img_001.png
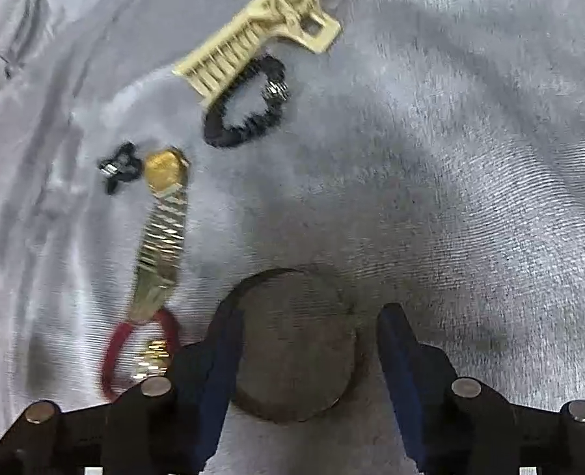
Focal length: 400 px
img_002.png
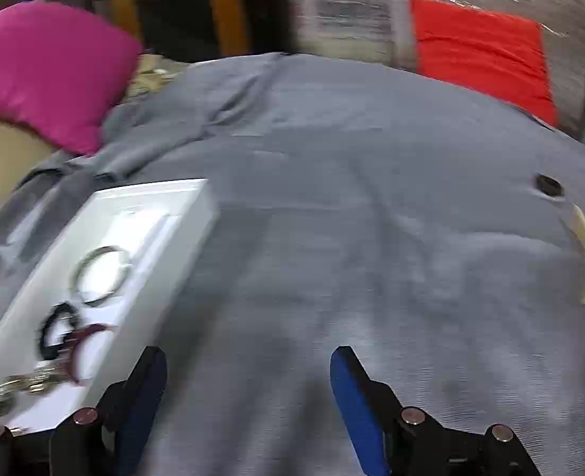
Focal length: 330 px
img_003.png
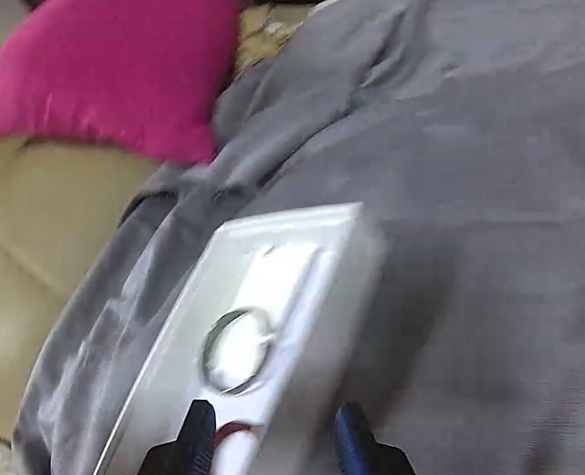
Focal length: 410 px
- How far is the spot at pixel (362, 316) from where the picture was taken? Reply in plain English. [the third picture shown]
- 23.2 cm from the camera.
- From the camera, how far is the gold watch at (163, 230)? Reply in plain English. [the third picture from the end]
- Roughly 20.5 cm.
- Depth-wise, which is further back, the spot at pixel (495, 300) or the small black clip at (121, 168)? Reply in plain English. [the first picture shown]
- Probably the small black clip at (121, 168).
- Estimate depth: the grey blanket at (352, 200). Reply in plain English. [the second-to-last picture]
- The depth is 31.6 cm.
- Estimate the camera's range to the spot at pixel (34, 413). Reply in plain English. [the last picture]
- 38.3 cm.
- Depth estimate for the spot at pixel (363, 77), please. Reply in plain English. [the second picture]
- I'd estimate 54.8 cm.
